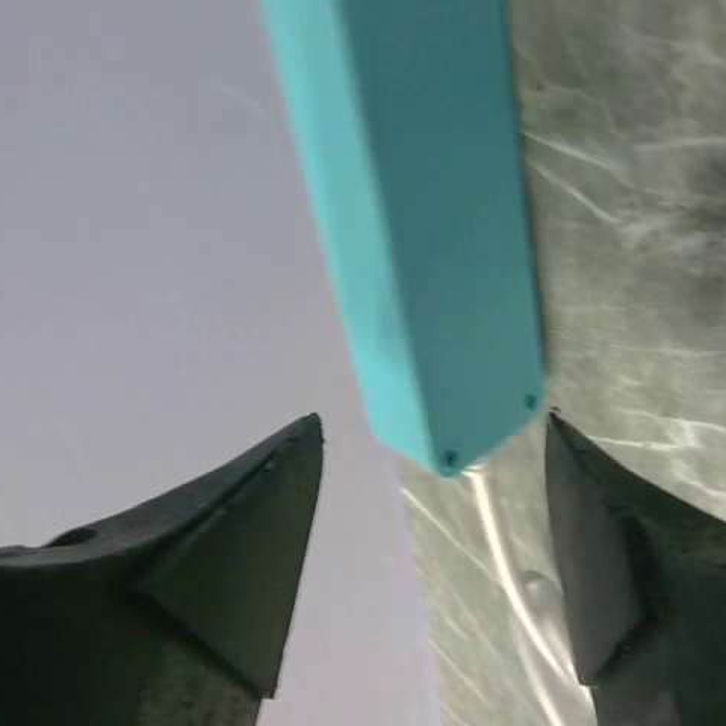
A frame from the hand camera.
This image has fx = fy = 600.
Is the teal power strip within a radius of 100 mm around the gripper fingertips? Yep.
